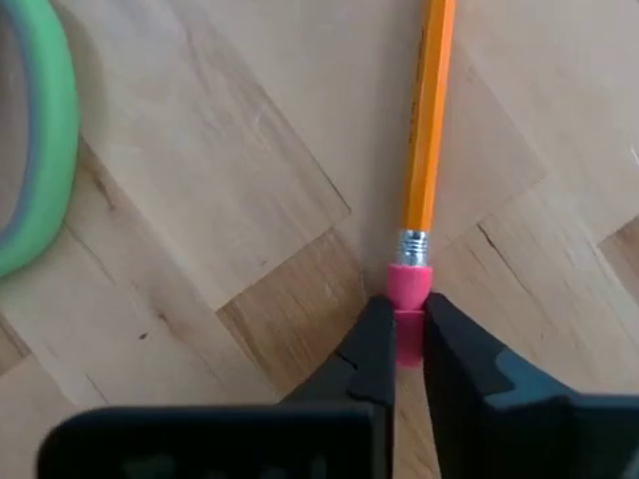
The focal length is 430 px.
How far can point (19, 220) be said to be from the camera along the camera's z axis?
0.104m

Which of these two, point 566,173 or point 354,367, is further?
point 566,173

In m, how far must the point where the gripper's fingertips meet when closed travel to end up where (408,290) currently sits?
0.012

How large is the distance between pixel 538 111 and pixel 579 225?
1.17 inches

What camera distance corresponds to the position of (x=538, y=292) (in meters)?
0.103

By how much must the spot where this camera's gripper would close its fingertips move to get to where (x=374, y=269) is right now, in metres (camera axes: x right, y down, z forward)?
(-0.008, -0.012, -0.002)

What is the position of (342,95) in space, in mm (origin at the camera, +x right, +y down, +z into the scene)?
(6, -34, 103)

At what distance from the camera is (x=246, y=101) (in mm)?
105

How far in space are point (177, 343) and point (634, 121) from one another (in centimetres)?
12.4

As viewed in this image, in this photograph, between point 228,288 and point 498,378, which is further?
point 228,288

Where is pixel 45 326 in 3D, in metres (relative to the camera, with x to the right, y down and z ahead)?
(-0.066, 0.021, 0.111)

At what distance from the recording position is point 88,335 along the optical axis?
0.111 meters

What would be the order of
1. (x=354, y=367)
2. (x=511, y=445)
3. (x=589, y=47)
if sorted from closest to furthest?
1. (x=511, y=445)
2. (x=354, y=367)
3. (x=589, y=47)

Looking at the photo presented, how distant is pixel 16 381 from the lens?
0.113m

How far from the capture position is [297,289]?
4.21 inches

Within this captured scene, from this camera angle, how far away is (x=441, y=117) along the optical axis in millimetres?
97

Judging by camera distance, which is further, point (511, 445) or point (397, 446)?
point (397, 446)

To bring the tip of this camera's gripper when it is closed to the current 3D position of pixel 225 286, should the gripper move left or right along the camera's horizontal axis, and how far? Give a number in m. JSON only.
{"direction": "left", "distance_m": 0.044}

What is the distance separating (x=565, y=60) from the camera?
0.323ft

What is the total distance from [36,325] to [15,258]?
0.057ft

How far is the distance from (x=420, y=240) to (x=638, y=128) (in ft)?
0.201

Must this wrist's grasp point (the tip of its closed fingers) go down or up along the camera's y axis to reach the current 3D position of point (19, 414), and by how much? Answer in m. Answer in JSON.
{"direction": "down", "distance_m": 0.024}

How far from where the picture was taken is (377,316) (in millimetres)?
91

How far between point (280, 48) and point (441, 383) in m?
0.082

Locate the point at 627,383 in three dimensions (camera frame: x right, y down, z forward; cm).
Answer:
(7.9, 3.7, 10.3)

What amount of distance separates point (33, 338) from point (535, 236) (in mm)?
125

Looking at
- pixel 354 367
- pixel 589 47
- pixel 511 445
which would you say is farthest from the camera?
pixel 589 47
